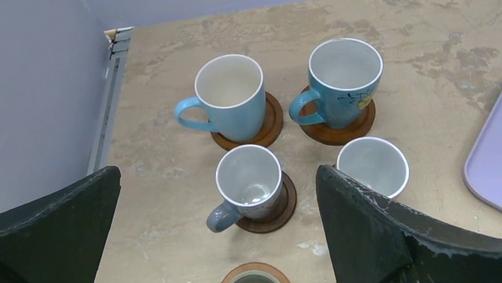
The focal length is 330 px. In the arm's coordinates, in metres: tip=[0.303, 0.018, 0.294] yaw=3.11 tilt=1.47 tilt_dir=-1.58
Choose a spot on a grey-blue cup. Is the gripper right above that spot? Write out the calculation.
Grey-blue cup: pixel (228, 85)
Spot straight below the gripper: (262, 273)
Offset right in the picture: about -0.031 m
Offset up in the picture: about 0.226 m
Picture right, in the arm's axes = (cos(yaw), sin(yaw)) = (cos(3.11), sin(3.11)) = (-1.000, 0.032)
Picture up, in the arm's axes = (-sin(yaw), cos(yaw)) = (-0.032, -1.000)
Move = offset right * picture right + offset up * picture up = -0.031 * (-1.000, 0.032) + 0.226 * (-0.032, -1.000) = (0.024, -0.227) m
Goal = tip + move = (0.303, 0.018) + (0.024, -0.227) = (0.327, -0.209) m
Distance to move = sqrt(0.024^2 + (-0.227)^2) = 0.228 m
Lined up (within 0.02 m)? 0.228 >= 0.02, so no
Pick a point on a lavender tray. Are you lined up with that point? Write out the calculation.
Lavender tray: pixel (483, 163)
Spot straight below the gripper: (262, 273)
Offset right in the picture: about 0.274 m
Offset up in the picture: about 0.123 m
Picture right, in the arm's axes = (cos(yaw), sin(yaw)) = (cos(3.11), sin(3.11)) = (-1.000, 0.032)
Picture up, in the arm's axes = (-sin(yaw), cos(yaw)) = (-0.032, -1.000)
Move = offset right * picture right + offset up * picture up = 0.274 * (-1.000, 0.032) + 0.123 * (-0.032, -1.000) = (-0.278, -0.114) m
Goal = tip + move = (0.303, 0.018) + (-0.278, -0.114) = (0.025, -0.096) m
Distance to move = sqrt((-0.278)^2 + (-0.114)^2) = 0.300 m
Lined up (within 0.02 m)? 0.300 >= 0.02, so no
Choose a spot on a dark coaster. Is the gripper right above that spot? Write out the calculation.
Dark coaster: pixel (322, 133)
Spot straight below the gripper: (262, 273)
Offset right in the picture: about 0.087 m
Offset up in the picture: about 0.182 m
Picture right, in the arm's axes = (cos(yaw), sin(yaw)) = (cos(3.11), sin(3.11)) = (-1.000, 0.032)
Picture up, in the arm's axes = (-sin(yaw), cos(yaw)) = (-0.032, -1.000)
Move = offset right * picture right + offset up * picture up = 0.087 * (-1.000, 0.032) + 0.182 * (-0.032, -1.000) = (-0.093, -0.179) m
Goal = tip + move = (0.303, 0.018) + (-0.093, -0.179) = (0.210, -0.161) m
Distance to move = sqrt((-0.093)^2 + (-0.179)^2) = 0.202 m
Lined up (within 0.02 m)? 0.202 >= 0.02, so no
